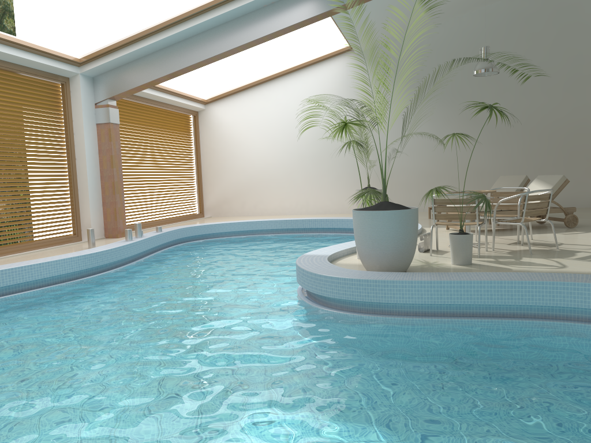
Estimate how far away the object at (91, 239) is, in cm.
837.3
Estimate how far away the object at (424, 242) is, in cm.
649.4
